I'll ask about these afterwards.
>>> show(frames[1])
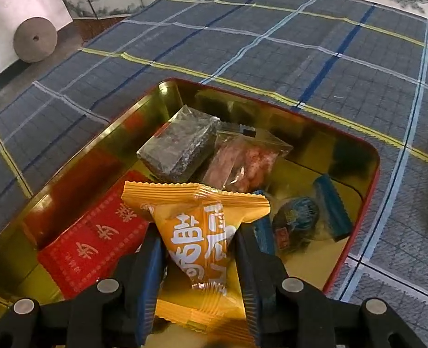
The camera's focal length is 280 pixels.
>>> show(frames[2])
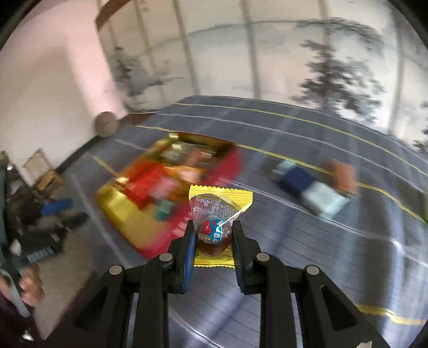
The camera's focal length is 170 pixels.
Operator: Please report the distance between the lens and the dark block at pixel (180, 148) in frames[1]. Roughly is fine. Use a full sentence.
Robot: Seen from the camera, the dark block at pixel (180, 148) in frames[1] lies at a depth of 0.20 m.
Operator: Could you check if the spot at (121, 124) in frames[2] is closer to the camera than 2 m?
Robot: No
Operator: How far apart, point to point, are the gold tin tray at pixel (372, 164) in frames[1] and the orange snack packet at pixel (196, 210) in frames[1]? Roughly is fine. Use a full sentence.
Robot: Taking depth into account, the gold tin tray at pixel (372, 164) in frames[1] and the orange snack packet at pixel (196, 210) in frames[1] are 0.10 m apart.
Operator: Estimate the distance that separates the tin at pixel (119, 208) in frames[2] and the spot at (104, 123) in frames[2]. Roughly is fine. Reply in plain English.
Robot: Straight-line distance, the tin at pixel (119, 208) in frames[2] to the spot at (104, 123) in frames[2]: 2.98 m.
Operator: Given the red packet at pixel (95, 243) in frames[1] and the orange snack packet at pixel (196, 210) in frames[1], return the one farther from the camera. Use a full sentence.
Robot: Checking the red packet at pixel (95, 243) in frames[1] against the orange snack packet at pixel (196, 210) in frames[1], the farther from the camera turns out to be the red packet.
